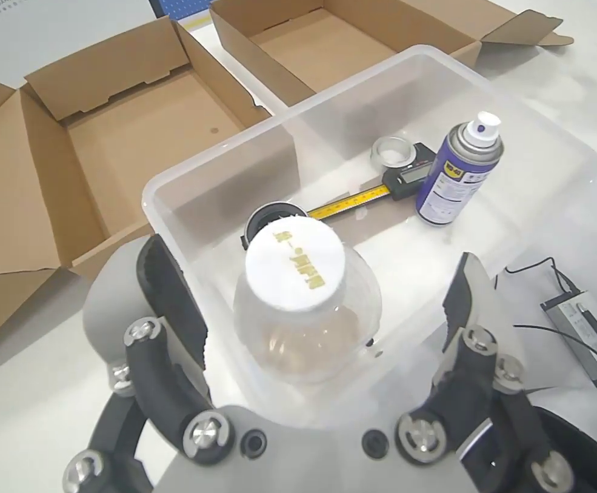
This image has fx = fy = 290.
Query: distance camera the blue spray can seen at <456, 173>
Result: I'd estimate 214 mm.
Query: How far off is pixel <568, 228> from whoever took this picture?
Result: Approximately 1027 mm.
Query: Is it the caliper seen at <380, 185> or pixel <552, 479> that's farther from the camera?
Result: I'd go with the caliper seen at <380, 185>.
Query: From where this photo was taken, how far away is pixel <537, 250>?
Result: Depth: 1005 mm.
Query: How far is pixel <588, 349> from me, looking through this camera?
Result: Close to 771 mm.
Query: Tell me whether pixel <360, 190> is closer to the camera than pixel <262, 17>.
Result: yes
